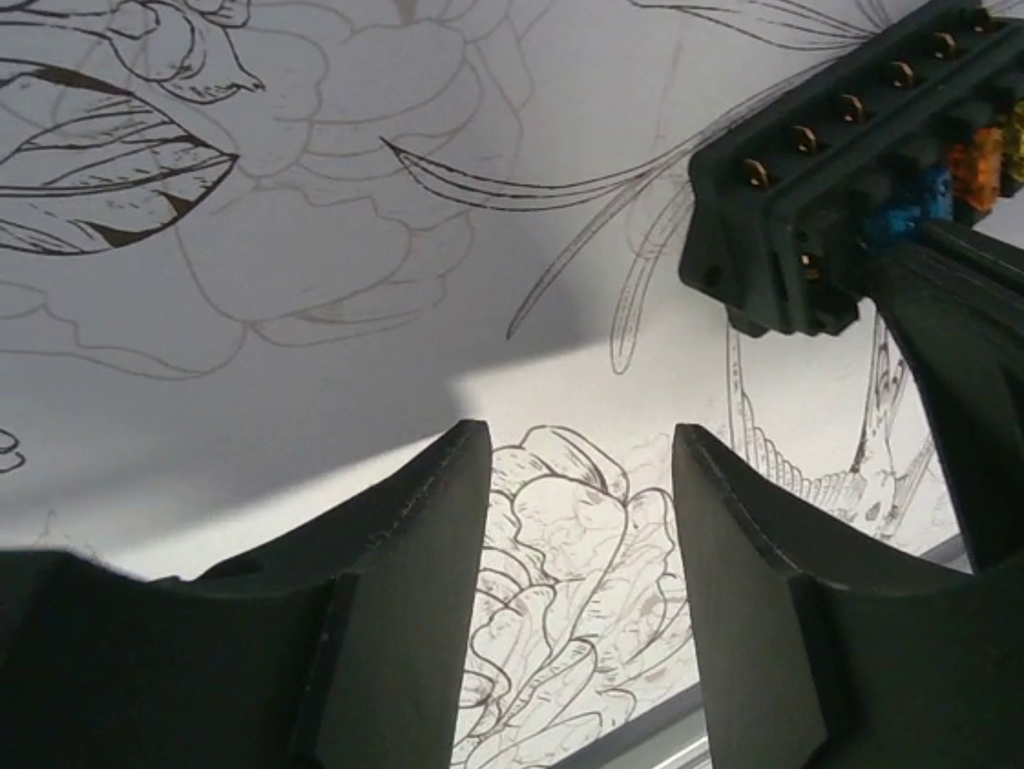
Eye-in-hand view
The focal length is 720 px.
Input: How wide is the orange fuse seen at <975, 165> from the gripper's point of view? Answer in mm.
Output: Just about 11 mm.
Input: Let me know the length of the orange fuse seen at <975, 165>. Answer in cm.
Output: Estimated 2 cm.
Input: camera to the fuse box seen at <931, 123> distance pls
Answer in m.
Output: Somewhere near 0.16 m.
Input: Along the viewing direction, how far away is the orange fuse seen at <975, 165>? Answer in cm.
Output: 16 cm, roughly.
